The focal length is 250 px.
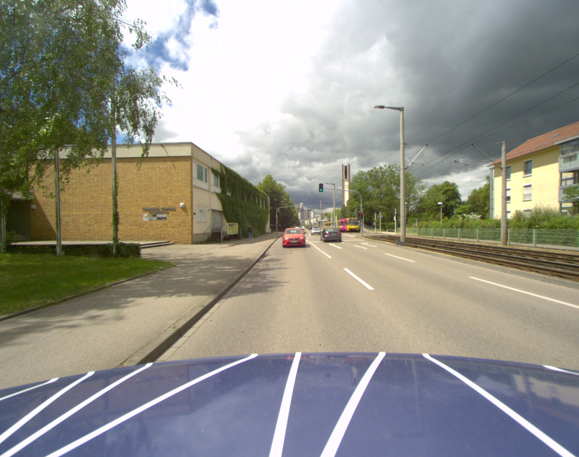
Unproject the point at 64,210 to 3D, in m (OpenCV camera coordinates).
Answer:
(-18.59, -1.52, 21.34)

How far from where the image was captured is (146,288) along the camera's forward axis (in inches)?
260

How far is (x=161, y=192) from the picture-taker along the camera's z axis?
808 inches

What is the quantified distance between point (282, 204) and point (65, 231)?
135 feet

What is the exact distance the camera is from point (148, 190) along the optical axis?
2062cm

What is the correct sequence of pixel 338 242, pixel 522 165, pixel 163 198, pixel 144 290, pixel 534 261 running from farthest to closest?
pixel 522 165 → pixel 338 242 → pixel 163 198 → pixel 534 261 → pixel 144 290

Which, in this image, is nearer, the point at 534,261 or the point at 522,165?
the point at 534,261

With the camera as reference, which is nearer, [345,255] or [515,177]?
[345,255]

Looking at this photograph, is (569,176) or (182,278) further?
(569,176)

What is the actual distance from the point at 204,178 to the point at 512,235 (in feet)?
79.4

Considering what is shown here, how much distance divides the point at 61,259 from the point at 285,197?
165 feet

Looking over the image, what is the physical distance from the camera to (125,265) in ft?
32.6

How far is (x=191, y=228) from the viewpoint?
66.8ft

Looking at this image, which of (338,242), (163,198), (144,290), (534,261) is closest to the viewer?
(144,290)

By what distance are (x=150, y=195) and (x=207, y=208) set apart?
4.70 meters

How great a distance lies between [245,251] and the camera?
1593cm

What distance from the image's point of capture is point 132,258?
11157 mm

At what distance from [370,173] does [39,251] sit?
210 ft

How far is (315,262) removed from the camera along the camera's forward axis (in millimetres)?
11364

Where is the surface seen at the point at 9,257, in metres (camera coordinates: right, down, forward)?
(-11.78, 1.20, 10.92)

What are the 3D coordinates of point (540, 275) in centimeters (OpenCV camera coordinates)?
(819, 152, 777)

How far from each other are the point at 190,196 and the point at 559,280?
69.4 ft

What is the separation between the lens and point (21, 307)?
4.79 meters
